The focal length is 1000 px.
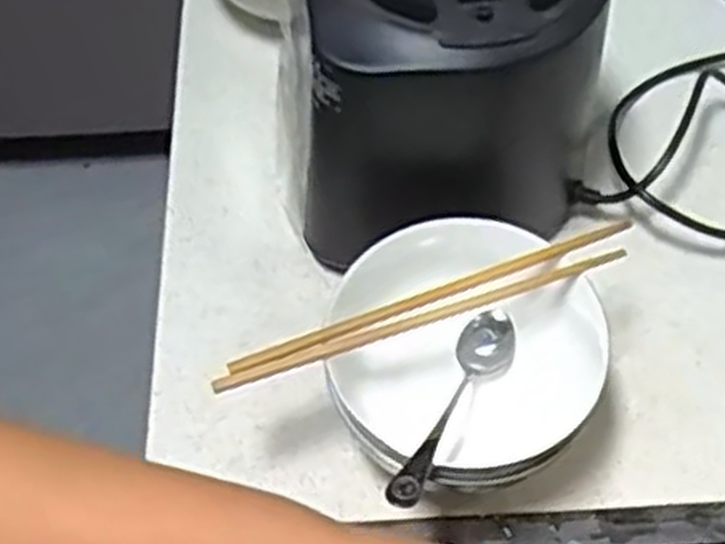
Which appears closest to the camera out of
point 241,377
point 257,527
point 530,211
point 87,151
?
point 257,527

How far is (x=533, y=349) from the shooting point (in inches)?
21.75

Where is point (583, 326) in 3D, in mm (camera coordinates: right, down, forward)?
(117, 29, 525)

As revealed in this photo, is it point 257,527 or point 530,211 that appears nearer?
point 257,527

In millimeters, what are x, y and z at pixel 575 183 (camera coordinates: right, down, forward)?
(137, -56, 639)

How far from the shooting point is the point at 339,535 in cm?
29.2

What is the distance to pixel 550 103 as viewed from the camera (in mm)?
563

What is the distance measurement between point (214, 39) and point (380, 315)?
34.2 centimetres

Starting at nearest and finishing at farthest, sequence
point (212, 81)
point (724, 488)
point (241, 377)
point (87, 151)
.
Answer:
point (241, 377)
point (724, 488)
point (212, 81)
point (87, 151)

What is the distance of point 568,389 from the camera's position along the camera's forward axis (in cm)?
50.9

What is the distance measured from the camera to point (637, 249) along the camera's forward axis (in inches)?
25.57

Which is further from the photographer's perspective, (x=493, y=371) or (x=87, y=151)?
(x=87, y=151)

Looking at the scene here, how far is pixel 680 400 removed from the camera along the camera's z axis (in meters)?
0.584

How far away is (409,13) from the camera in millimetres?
499

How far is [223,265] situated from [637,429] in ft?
0.914

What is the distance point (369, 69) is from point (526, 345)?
174 millimetres

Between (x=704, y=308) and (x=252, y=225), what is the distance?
29.8 centimetres

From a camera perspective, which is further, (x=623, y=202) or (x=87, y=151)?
(x=87, y=151)

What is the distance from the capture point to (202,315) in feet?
2.092

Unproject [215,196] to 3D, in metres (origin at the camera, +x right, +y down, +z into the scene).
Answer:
(-0.097, -0.050, 0.682)

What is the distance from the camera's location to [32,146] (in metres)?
1.659

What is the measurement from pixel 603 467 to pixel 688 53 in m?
0.344

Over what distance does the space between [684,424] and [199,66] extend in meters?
0.425
